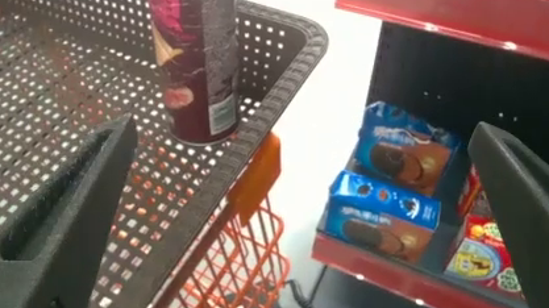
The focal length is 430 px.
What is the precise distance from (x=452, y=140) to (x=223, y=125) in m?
0.414

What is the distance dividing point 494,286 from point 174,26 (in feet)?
1.716

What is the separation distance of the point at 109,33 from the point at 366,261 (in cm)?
44.8

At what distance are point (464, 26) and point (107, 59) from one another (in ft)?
1.072

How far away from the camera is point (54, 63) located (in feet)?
1.393

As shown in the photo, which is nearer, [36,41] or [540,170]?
[540,170]

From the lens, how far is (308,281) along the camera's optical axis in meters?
1.031

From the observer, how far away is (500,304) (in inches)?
21.84

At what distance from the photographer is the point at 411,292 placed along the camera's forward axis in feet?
2.016

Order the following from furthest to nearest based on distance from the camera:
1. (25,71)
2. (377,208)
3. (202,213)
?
(377,208) → (25,71) → (202,213)

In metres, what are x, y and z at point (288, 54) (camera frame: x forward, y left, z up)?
(0.362, -0.012, 0.083)

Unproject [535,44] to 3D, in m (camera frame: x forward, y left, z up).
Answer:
(0.293, -0.177, 0.075)

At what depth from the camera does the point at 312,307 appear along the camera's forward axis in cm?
97.7

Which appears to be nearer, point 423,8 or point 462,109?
point 423,8

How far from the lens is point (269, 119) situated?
0.283m

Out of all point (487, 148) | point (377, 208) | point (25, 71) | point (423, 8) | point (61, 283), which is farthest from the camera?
point (377, 208)

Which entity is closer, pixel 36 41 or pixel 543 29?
pixel 543 29

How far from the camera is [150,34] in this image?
0.415m

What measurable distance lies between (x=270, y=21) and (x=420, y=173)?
405 mm

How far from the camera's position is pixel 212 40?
0.926 ft

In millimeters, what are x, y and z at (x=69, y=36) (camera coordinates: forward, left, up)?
(455, 218, 125)

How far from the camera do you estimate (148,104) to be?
389 mm

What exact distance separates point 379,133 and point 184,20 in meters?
0.455
